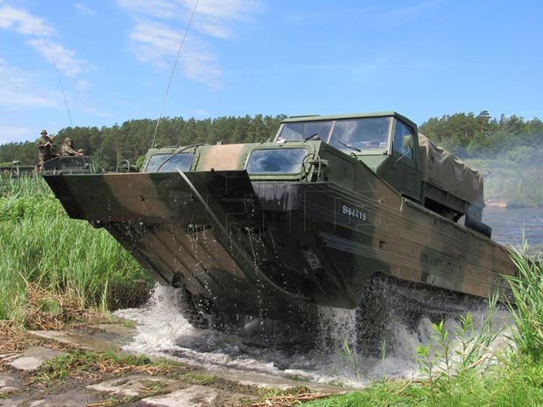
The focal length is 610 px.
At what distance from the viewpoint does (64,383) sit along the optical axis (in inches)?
168

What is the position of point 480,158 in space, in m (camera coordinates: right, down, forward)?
(5.24, -1.13, 15.51)

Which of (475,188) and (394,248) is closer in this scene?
(394,248)

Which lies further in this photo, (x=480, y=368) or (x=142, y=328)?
(x=142, y=328)

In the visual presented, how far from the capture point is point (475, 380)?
125 inches

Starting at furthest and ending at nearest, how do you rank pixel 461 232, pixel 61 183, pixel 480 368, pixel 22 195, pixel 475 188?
pixel 22 195 > pixel 475 188 > pixel 461 232 > pixel 61 183 > pixel 480 368

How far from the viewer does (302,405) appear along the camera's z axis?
3.55 metres

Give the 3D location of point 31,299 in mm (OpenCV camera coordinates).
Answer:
(-2533, 1017, 6451)

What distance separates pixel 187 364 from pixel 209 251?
0.94m

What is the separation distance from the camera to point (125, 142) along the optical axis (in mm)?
26026

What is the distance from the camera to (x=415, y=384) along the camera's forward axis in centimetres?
372

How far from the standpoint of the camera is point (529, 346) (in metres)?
3.61

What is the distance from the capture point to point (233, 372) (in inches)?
189

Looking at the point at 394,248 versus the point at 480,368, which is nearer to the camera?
the point at 480,368

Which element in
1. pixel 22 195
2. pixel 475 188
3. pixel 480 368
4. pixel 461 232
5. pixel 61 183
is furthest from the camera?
pixel 22 195

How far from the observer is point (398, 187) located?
19.4 feet

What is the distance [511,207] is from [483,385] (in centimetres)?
1979

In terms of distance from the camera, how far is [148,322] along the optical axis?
6.69 m

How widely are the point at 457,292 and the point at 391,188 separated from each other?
179 cm

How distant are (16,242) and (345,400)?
4.92 meters

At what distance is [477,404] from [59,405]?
8.09ft

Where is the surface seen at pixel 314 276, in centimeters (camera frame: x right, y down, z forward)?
(32, 55, 461)

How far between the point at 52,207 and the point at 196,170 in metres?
4.81
